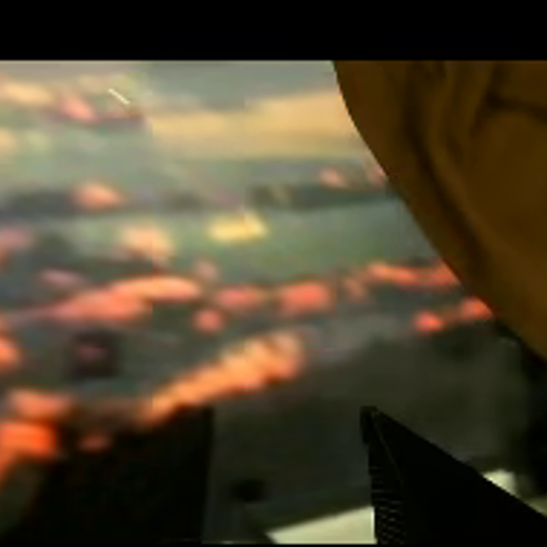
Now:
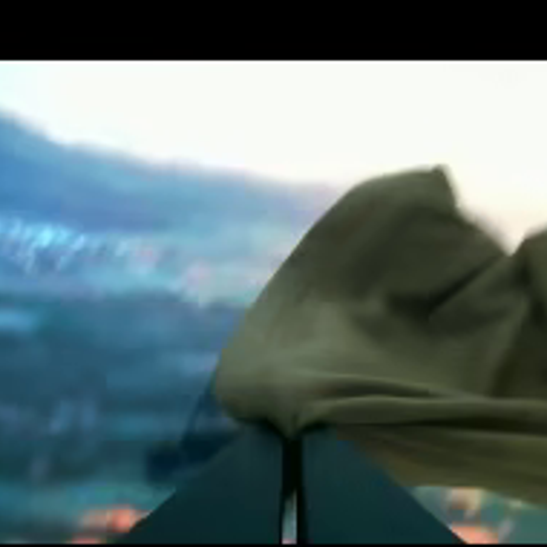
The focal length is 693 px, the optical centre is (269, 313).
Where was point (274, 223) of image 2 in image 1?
out of view
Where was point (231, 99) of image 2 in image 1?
out of view
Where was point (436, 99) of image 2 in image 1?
out of view
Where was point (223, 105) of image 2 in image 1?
out of view
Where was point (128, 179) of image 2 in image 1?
out of view
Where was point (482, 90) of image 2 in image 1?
out of view
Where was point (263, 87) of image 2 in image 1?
out of view
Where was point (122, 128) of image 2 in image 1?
out of view
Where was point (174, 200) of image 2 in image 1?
out of view
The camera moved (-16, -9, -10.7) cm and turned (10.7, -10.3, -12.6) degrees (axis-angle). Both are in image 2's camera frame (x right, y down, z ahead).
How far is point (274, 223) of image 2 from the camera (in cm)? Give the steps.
In image 1: out of view, so can't triangulate
Depth by eye ≈ 46.0 cm
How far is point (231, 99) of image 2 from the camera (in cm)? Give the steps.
In image 1: out of view, so can't triangulate
Depth by eye ≈ 47.1 cm
